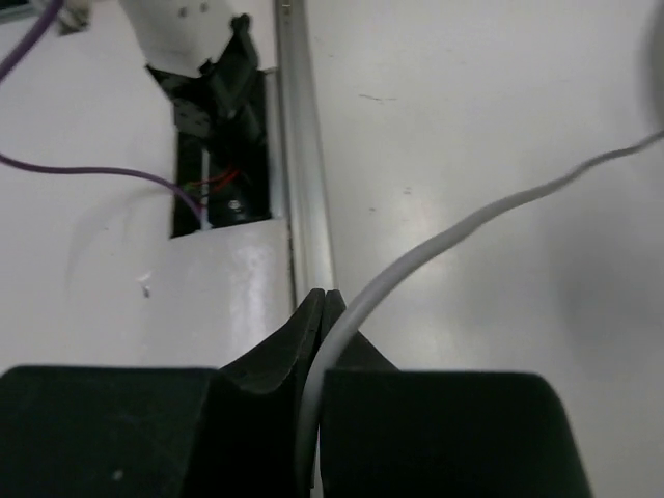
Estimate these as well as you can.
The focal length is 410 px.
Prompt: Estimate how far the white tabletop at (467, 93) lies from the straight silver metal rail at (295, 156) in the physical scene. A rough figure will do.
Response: 20 cm

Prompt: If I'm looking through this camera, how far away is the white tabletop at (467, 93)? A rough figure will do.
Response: 44 cm

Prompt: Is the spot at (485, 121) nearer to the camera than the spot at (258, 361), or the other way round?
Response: the spot at (258, 361)

